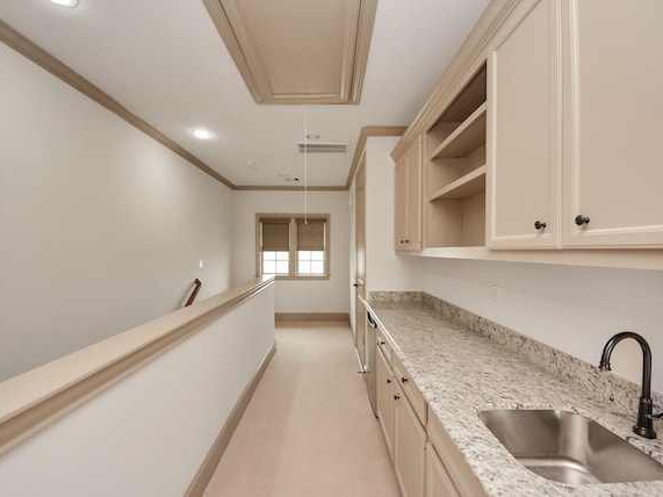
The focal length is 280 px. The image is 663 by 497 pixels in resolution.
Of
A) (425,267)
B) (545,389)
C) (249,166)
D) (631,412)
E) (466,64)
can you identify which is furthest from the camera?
(249,166)

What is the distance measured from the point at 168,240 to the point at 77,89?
1.72 meters

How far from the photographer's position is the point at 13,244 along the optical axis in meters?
1.69

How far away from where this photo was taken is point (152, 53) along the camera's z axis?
73.4 inches

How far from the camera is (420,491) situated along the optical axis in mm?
1229

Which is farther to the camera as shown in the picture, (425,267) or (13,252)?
(425,267)

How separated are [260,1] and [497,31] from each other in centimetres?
118

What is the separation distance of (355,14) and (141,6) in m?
1.16

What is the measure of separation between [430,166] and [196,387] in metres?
2.15

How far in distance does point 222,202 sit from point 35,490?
485 cm

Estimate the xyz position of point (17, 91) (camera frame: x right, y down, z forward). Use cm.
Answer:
(-192, -96, 171)

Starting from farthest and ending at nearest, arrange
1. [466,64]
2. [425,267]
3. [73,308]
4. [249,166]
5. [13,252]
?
[249,166] → [425,267] → [73,308] → [13,252] → [466,64]

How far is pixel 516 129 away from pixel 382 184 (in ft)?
6.13

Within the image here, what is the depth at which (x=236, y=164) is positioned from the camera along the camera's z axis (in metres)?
4.25

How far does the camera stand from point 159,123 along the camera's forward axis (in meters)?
2.90

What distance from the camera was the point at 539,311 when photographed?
1401 mm

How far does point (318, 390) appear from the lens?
9.79 feet

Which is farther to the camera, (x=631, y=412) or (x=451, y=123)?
(x=451, y=123)

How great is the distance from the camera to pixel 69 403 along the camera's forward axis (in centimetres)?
81

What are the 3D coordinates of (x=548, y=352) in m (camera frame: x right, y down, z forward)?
(1.02, 0.49, 1.32)

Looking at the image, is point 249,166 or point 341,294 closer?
point 249,166

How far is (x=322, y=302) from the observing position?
227 inches

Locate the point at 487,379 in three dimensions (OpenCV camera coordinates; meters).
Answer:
(0.68, 0.57, 1.23)
